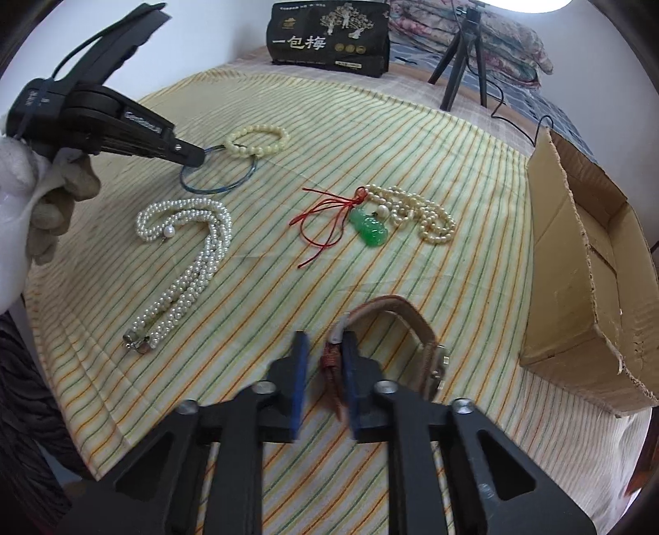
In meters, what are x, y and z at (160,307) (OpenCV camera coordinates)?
(-0.098, 0.020, 0.129)

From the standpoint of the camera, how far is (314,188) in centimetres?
17.4

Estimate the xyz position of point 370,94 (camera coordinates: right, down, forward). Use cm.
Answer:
(6.1, -23.7, 27.1)

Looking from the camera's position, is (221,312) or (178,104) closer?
(221,312)

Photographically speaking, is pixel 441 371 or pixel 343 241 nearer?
pixel 441 371

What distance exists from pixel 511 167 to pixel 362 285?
235mm

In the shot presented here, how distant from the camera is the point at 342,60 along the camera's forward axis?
324 millimetres

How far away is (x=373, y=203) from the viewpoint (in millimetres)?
169

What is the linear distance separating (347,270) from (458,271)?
70 mm

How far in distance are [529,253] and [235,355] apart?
215 millimetres

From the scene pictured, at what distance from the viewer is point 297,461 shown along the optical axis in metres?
0.094

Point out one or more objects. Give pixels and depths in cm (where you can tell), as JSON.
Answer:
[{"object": "tripod", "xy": [461, 54]}, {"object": "black printed bag", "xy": [329, 37]}, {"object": "brown leather watch", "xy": [416, 324], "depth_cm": 12.1}, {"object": "white pearl necklace", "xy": [213, 253]}, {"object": "open cardboard box", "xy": [584, 268]}, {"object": "green pendant", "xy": [370, 226], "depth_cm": 15.5}]

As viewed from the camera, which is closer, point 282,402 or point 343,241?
point 282,402

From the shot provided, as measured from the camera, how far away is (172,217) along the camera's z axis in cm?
16.2

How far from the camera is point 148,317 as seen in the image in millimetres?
125

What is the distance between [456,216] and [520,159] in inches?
7.17

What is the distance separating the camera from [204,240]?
0.156 m

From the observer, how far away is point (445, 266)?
143mm
